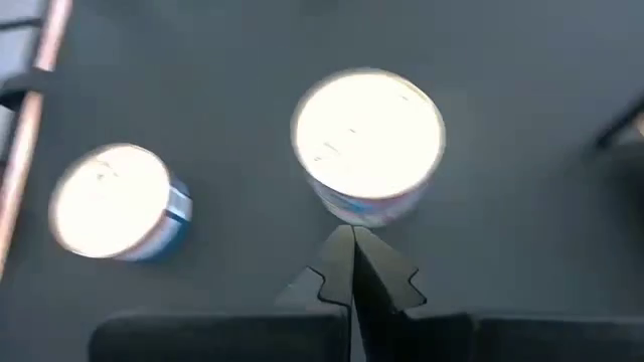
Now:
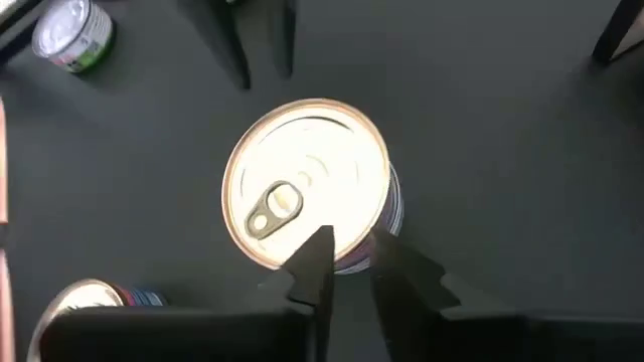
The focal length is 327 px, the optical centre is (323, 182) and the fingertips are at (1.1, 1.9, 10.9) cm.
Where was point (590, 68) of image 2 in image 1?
[591, 148]
